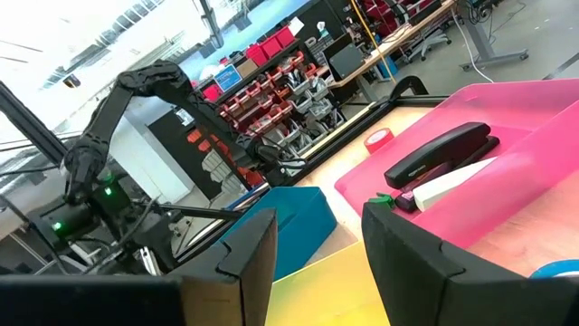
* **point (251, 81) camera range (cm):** 241
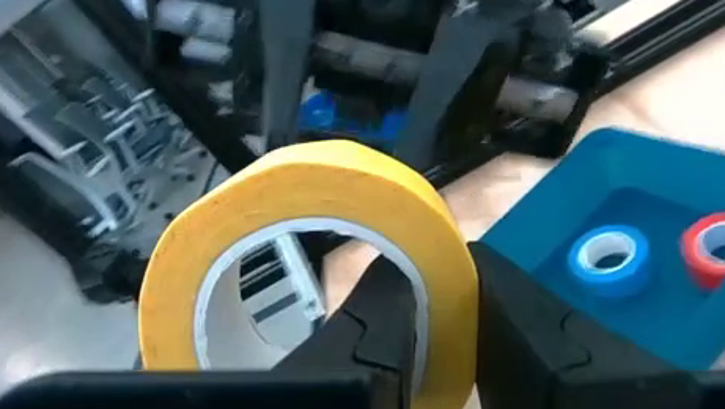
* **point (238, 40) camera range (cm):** 20
